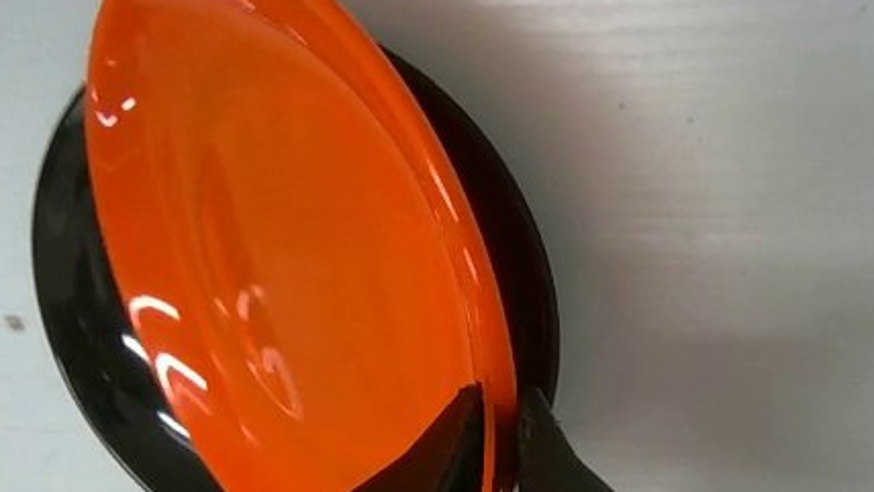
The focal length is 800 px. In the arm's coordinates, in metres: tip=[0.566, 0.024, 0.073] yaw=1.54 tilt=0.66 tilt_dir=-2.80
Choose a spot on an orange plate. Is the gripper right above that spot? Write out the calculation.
Orange plate: pixel (290, 246)
Going straight down, the gripper lands at: (499, 407)
Error right in the picture ≈ -0.066 m
Error up in the picture ≈ 0.020 m
Picture right, in the arm's axes = (cos(yaw), sin(yaw)) = (cos(1.54), sin(1.54)) = (0.031, 1.000)
Picture up, in the arm's axes = (-sin(yaw), cos(yaw)) = (-1.000, 0.031)
Move = error right * picture right + error up * picture up = -0.066 * (0.031, 1.000) + 0.020 * (-1.000, 0.031) = (-0.022, -0.065) m
New position = tip + move = (0.566, 0.024) + (-0.022, -0.065) = (0.544, -0.041) m
Distance to move = sqrt((-0.022)^2 + (-0.065)^2) = 0.069 m
Lined up (within 0.02 m)? 0.069 >= 0.02, so no
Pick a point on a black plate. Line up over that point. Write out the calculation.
Black plate: pixel (86, 348)
Going straight down, the gripper lands at: (499, 407)
Error right in the picture ≈ -0.132 m
Error up in the picture ≈ -0.012 m (as if seen from straight overhead; perspective puts the point's pixel above the landing spot)
Picture right, in the arm's axes = (cos(yaw), sin(yaw)) = (cos(1.54), sin(1.54)) = (0.031, 1.000)
Picture up, in the arm's axes = (-sin(yaw), cos(yaw)) = (-1.000, 0.031)
Move = error right * picture right + error up * picture up = -0.132 * (0.031, 1.000) + (-0.012) * (-1.000, 0.031) = (0.008, -0.132) m
New position = tip + move = (0.566, 0.024) + (0.008, -0.132) = (0.574, -0.108) m
Distance to move = sqrt(0.008^2 + (-0.132)^2) = 0.132 m
Lined up to begin with (within 0.02 m)? 0.132 >= 0.02, so no
